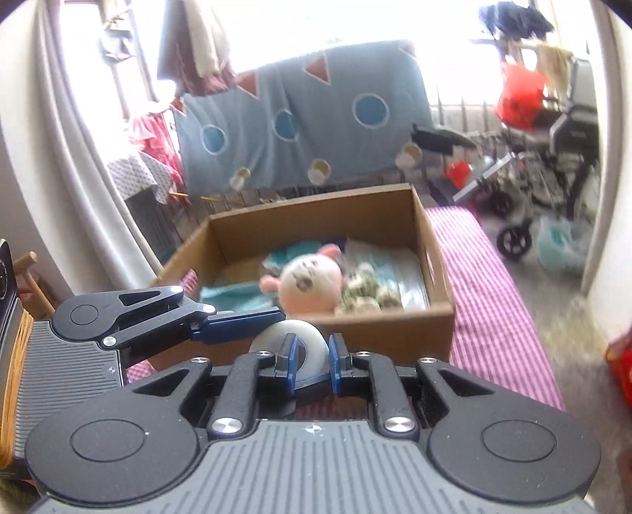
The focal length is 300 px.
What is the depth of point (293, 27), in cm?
146.9
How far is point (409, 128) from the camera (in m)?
1.55
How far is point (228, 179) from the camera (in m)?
2.00
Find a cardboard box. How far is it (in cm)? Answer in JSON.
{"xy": [385, 214], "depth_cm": 46.6}
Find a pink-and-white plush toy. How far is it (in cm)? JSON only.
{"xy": [308, 286], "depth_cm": 37.1}
